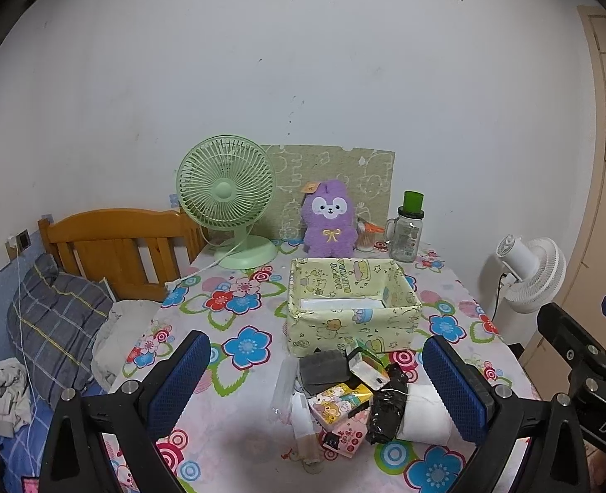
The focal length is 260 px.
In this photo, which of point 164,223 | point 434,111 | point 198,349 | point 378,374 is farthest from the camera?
point 164,223

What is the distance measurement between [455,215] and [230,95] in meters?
0.790

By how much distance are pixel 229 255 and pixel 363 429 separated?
20.60 inches

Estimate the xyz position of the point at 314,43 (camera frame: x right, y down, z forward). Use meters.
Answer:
(0.022, -0.560, 0.542)

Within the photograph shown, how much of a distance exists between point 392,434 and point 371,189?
639 mm

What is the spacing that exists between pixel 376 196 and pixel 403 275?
14.78 inches

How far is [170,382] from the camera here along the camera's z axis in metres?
0.070

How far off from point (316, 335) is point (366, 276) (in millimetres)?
181

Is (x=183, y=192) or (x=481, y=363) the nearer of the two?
(x=481, y=363)

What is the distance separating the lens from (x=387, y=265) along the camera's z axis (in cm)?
47.5

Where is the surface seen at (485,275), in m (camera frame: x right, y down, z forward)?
(0.735, 0.107, 0.837)

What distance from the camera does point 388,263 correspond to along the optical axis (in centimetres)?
47.3

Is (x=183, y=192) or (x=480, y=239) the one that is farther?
(x=480, y=239)

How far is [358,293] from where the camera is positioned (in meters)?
0.494

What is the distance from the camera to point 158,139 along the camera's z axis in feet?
2.157

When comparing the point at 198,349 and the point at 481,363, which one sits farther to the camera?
the point at 481,363

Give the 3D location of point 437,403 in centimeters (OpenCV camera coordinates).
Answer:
(18.1, 21.1, 26.3)

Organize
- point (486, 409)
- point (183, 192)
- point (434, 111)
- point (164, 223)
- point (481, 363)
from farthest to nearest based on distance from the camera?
point (164, 223), point (434, 111), point (183, 192), point (481, 363), point (486, 409)

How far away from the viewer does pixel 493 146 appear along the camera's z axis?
629 mm

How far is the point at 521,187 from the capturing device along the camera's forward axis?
676 mm

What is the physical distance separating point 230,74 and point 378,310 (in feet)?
2.295

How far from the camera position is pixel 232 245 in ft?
2.272

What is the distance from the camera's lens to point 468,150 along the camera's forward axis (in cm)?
64.8
